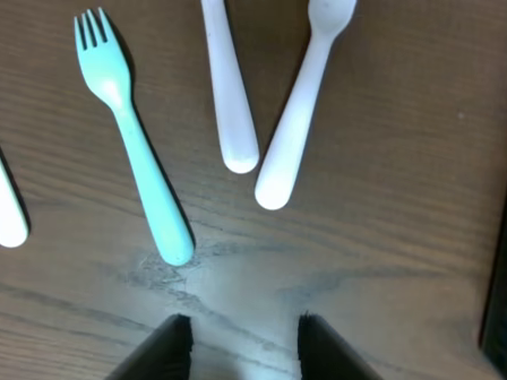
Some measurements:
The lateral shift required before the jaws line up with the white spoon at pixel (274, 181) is 2.1 cm to the right.
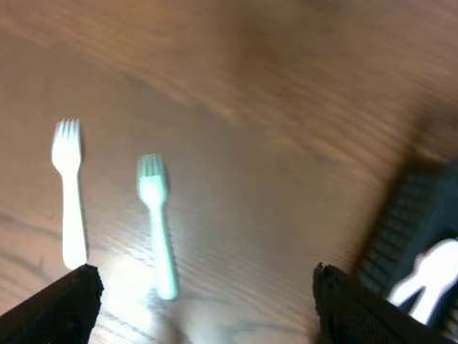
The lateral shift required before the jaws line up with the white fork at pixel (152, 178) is 5.5 cm to the left.
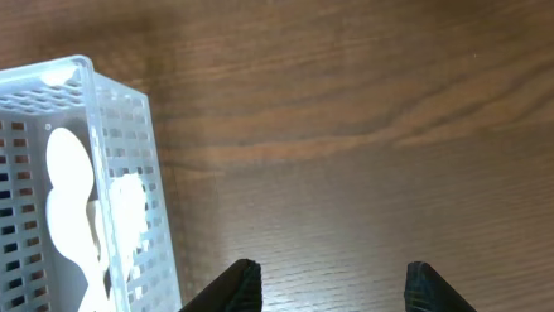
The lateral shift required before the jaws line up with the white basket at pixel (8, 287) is 23.8 cm to the left.
